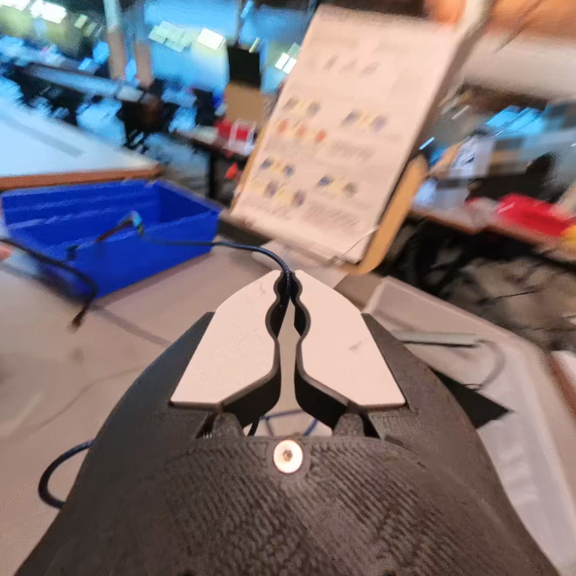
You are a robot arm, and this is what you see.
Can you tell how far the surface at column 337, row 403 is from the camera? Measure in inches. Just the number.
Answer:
2.6
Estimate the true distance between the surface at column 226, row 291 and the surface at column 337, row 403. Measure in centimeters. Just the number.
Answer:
43.6
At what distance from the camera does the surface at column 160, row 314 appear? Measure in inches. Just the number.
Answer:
15.6
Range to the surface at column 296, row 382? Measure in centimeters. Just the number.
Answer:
7.6
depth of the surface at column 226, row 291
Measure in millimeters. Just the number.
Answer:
479
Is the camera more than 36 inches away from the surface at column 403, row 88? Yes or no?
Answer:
No.
